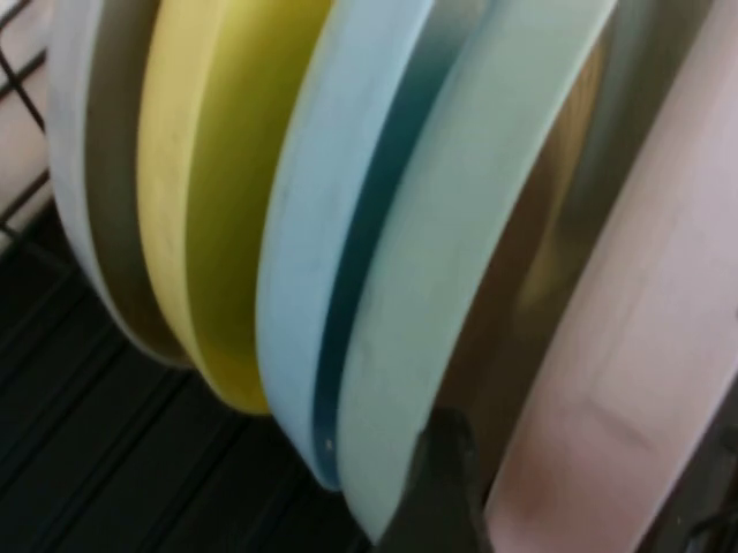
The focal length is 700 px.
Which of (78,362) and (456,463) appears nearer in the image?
(456,463)

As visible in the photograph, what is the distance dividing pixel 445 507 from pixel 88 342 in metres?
0.261

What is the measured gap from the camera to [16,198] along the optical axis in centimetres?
32.2

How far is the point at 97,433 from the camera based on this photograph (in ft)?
0.937

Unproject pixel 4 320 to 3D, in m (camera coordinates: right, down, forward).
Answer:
(-0.164, 0.017, 0.315)

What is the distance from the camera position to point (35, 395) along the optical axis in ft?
0.970

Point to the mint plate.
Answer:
(461, 254)

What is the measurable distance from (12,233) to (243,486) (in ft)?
0.536

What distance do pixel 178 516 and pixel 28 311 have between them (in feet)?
0.394

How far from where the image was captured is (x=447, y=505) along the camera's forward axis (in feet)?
0.271

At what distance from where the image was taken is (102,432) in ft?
0.938

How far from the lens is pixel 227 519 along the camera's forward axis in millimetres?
268

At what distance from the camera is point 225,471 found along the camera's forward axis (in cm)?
27.7

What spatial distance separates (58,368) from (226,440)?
0.271 ft

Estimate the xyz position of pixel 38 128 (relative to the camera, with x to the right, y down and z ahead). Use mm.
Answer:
(-148, -69, 314)

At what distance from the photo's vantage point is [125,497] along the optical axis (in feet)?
0.897

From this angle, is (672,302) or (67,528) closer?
(672,302)
